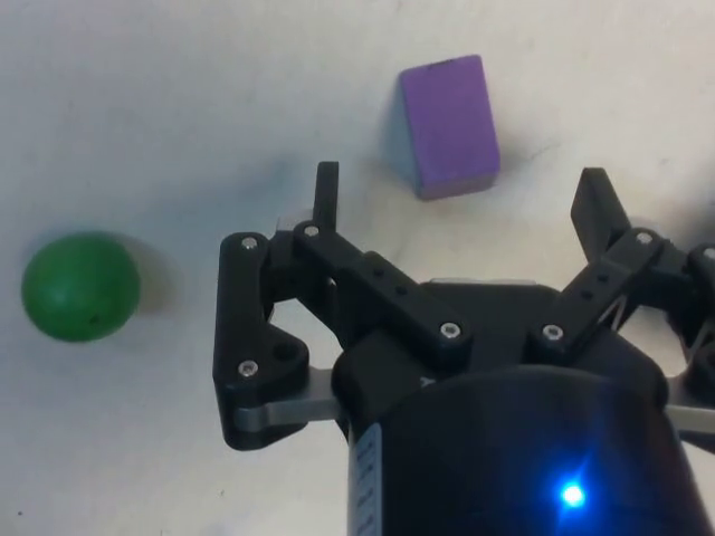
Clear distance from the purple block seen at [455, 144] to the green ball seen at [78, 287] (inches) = 4.8 inches
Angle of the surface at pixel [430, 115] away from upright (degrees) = 46°
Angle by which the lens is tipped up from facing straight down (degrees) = 41°
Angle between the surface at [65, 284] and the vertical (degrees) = 44°
